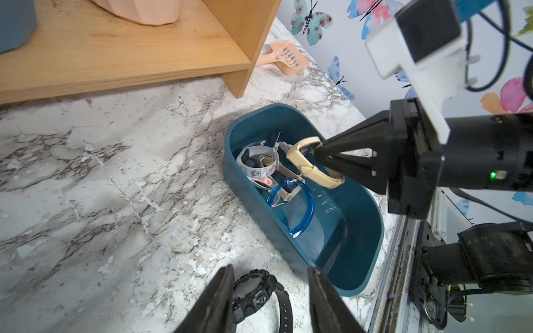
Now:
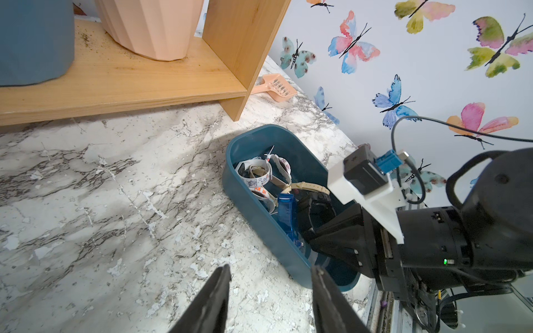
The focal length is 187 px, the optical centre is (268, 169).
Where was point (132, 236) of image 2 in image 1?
[123, 231]
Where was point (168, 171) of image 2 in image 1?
[163, 158]
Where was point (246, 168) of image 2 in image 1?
[251, 155]
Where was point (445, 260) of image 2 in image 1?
moved
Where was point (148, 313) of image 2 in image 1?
[143, 313]
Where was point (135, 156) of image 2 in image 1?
[126, 141]
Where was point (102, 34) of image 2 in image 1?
out of view
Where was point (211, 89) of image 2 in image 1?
[208, 61]
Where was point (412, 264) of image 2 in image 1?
moved
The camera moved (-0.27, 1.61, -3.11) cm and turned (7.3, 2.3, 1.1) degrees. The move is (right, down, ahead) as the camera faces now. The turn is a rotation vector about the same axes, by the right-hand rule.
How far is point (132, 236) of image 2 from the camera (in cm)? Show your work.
Same point in image 1: (123, 231)
Lens distortion: small
With the camera's turn undone = (123, 231) rotated by (-7.3, -2.3, -1.1) degrees = (104, 265)
Shift in y = 265 - 236 = 29 px
Pixels from centre = 265 - 169 = 96 px
Depth = (focal length · move down - pixels from centre · move ahead) / shift = (187 · 1.61 - 96 · (-3.11)) / 29 = (301.07 - (-298.56)) / 29 = 599.63 / 29 = 20.7 cm
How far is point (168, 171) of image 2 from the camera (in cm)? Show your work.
Same point in image 1: (163, 158)
Lens distortion: small
With the camera's turn undone = (163, 158) rotated by (-7.3, -2.3, -1.1) degrees = (153, 184)
Shift in x = 153 - 168 = -15 px
Pixels from centre = 153 - 268 = -115 px
Depth = (focal length · move right - pixels from centre · move ahead) / shift = (187 · (-0.27) - (-115) · (-3.11)) / (-15) = (-50.49 - 357.65) / (-15) = -408.14 / (-15) = 27.2 cm
